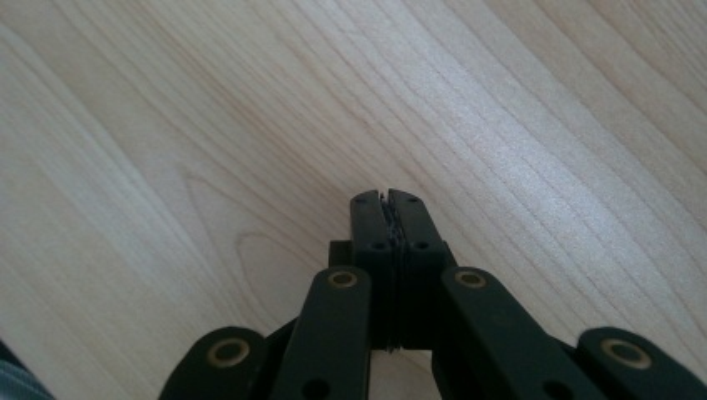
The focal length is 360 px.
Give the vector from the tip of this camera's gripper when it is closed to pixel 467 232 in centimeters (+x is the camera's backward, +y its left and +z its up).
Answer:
(-0.7, -2.9, -0.4)

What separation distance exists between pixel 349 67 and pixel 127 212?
0.094 metres

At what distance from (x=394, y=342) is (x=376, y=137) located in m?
0.064

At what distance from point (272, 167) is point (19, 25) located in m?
0.105

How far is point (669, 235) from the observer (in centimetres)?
11.3

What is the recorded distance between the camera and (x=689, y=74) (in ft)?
0.359

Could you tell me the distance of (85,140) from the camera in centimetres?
12.9

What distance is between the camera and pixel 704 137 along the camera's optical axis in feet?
0.362

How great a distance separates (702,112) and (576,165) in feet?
0.129

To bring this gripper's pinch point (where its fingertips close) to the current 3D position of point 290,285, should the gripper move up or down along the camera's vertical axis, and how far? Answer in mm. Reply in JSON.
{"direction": "down", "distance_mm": 23}

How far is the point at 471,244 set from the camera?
4.69 inches

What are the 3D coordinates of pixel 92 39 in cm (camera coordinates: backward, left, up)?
(-12.7, 9.2, 5.7)

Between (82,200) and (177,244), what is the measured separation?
3.9 centimetres

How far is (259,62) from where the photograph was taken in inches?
4.79

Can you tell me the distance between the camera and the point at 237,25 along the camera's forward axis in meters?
0.121

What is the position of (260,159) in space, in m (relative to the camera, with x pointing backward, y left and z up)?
(-0.124, 0.031, 0.014)

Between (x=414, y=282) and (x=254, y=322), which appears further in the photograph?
(x=254, y=322)

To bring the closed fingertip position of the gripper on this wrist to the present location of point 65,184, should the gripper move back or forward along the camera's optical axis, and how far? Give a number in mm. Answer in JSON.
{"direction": "forward", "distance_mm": 19}

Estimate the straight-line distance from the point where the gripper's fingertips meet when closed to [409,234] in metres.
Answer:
0.031

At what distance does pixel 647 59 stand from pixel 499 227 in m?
0.068

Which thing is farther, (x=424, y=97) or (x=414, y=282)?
(x=424, y=97)

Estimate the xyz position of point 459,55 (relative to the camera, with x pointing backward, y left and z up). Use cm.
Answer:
(-11.5, -3.4, 4.6)

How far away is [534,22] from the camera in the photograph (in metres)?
0.113

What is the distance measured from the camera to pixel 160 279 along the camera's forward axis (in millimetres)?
130

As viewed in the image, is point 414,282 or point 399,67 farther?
point 399,67
